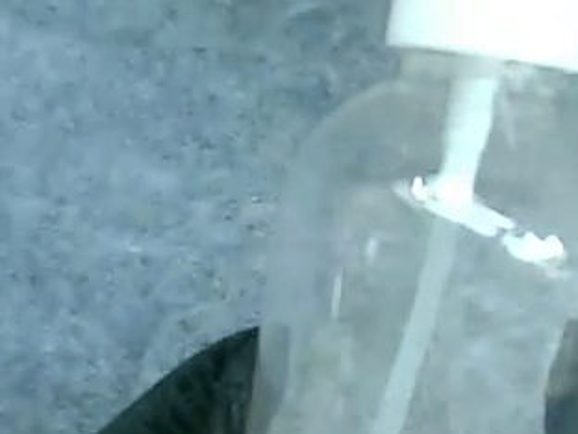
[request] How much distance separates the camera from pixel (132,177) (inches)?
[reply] Depth: 6.5 inches.
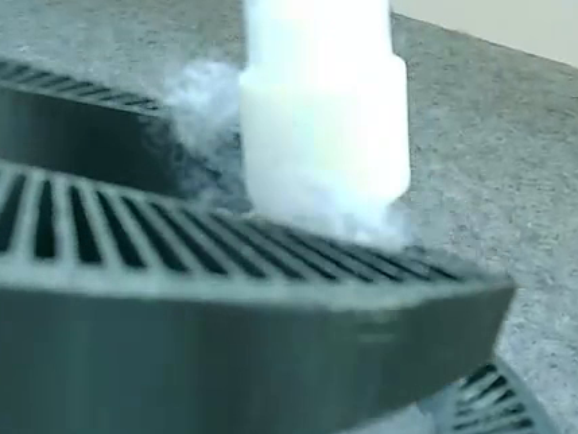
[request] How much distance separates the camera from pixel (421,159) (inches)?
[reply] Depth: 13.0 inches.
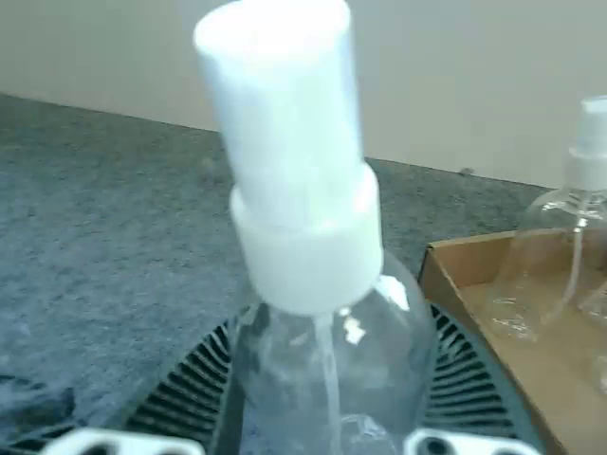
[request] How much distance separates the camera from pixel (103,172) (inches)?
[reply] Depth: 16.3 inches.
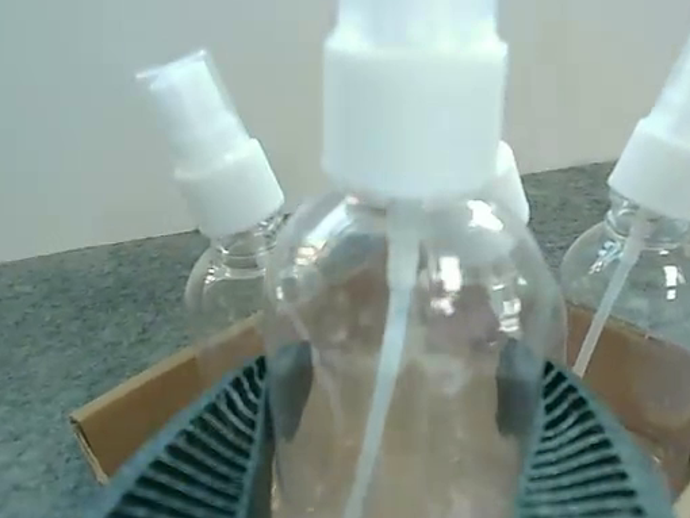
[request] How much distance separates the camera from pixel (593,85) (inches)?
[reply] Depth: 14.6 inches.
